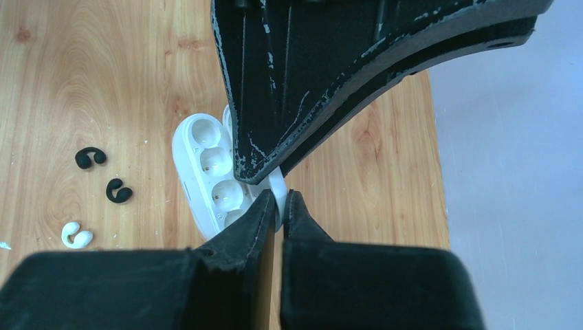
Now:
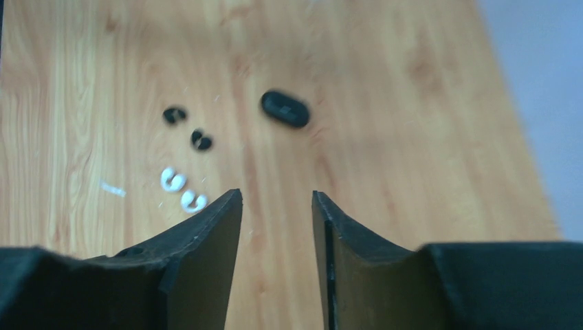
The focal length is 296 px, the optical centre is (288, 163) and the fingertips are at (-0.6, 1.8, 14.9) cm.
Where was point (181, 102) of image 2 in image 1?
[101, 143]
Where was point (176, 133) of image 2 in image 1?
[90, 177]
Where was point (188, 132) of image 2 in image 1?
[105, 178]
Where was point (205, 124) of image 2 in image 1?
[127, 171]
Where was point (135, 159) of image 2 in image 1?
[32, 206]
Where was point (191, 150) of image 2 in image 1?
[105, 200]
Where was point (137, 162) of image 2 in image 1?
[34, 210]
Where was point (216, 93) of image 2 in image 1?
[146, 137]
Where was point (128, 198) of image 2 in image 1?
[15, 251]
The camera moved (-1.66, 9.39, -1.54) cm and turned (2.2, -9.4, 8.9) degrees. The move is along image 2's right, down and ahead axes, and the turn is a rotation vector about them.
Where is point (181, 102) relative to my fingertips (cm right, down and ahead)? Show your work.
Same point in image 1: (101, 143)
Lens distortion: small
Corrected for the turn = (101, 143) rotated by (-2.2, 9.4, -8.9) degrees = (163, 179)
Parallax in y = 179 - 102 = 77 px
Pixels from centre = 179 - 163 = 16 px
Depth = (focal length · move down - pixels from centre · move ahead) / parallax = (296 · 9.39 - 16 · (-1.54)) / 77 = (2779.44 - (-24.64)) / 77 = 2804.08 / 77 = 36.4 cm
Right of the camera = (x - centre x) · depth / focal length = (181 - 288) · 36.4 / 296 = -13.2 cm
Down from the camera = (y - centre y) · depth / focal length = (102 - 163) · 36.4 / 296 = -7.5 cm
Offset = (right, down, depth) - fingertips = (-13.2, -7.5, 36.4) - (-0.6, 1.8, 14.9) = (-12.6, -9.3, 21.5) cm
Between the fingers? no
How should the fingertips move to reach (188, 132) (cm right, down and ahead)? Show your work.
Same point in image 1: (105, 178)
Lens distortion: small
Corrected for the turn = (105, 178) rotated by (-2.2, 9.4, -8.9) degrees = (171, 210)
Parallax in y = 210 - 132 = 78 px
Pixels from centre = 210 - 163 = 47 px
Depth = (focal length · move down - pixels from centre · move ahead) / parallax = (296 · 9.39 - 47 · (-1.54)) / 78 = (2779.44 - (-72.38)) / 78 = 2851.82 / 78 = 36.6 cm
Right of the camera ≈ -12.5 cm
Down from the camera ≈ -3.8 cm
Offset = (right, down, depth) - fingertips = (-12.5, -3.8, 36.6) - (-0.6, 1.8, 14.9) = (-11.9, -5.6, 21.7) cm
Between the fingers? no
